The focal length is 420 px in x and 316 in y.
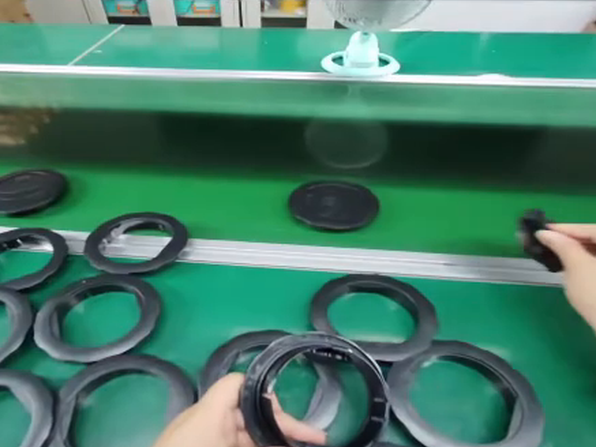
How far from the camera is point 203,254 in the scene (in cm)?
49.6

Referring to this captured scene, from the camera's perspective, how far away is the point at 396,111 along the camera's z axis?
99.3cm

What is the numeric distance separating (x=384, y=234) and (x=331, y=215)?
0.09 m

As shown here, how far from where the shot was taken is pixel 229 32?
7.294ft

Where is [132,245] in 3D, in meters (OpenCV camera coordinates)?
(-0.199, 0.035, 0.495)

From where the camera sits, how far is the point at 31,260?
0.49 meters

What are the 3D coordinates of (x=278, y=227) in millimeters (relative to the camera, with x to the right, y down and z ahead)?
(-28, 7, 573)

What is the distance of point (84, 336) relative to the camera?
0.40 metres

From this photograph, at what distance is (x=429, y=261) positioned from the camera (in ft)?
1.64

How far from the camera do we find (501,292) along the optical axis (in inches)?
18.36

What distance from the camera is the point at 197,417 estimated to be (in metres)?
0.29

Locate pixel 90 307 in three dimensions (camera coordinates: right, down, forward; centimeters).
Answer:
(-21.7, 11.6, 43.1)

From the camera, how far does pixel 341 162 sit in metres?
1.11
